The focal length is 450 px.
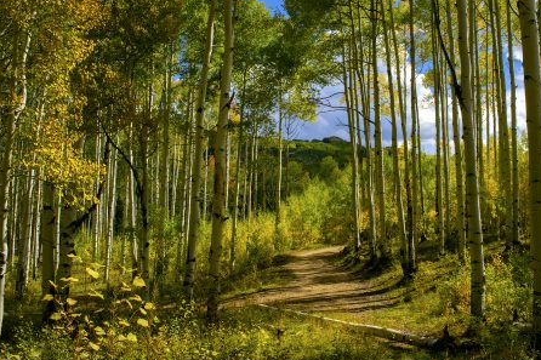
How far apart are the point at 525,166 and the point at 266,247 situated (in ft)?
38.1

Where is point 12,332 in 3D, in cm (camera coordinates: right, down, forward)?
(-540, 320, 968)

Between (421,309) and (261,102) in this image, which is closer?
(421,309)

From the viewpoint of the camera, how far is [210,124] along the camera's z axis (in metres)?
28.1

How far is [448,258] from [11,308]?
1186 centimetres

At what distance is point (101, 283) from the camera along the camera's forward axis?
1816 cm

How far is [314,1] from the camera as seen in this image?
13.9 m

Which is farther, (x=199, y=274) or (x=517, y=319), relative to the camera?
(x=199, y=274)

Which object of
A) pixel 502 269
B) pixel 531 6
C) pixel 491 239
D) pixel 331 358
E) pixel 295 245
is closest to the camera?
pixel 531 6

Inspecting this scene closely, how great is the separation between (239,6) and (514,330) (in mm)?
13271

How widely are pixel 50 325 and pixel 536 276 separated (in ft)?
28.4

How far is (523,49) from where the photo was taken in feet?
18.2

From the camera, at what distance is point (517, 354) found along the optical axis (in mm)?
5340

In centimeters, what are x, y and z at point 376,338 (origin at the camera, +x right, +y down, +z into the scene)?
(173, 258, 738)

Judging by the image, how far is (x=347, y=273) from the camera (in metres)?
15.5

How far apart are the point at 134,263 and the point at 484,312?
40.1 ft

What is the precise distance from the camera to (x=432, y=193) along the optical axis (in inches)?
1038

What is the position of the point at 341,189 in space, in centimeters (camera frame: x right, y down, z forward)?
(515, 70, 3279)

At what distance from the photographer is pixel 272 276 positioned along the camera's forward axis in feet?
53.6

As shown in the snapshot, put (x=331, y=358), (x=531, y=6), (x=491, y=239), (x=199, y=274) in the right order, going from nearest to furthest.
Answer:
(x=531, y=6) → (x=331, y=358) → (x=491, y=239) → (x=199, y=274)

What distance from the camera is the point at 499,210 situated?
15.4 metres

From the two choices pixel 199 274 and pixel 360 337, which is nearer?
pixel 360 337

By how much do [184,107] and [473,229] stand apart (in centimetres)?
1803
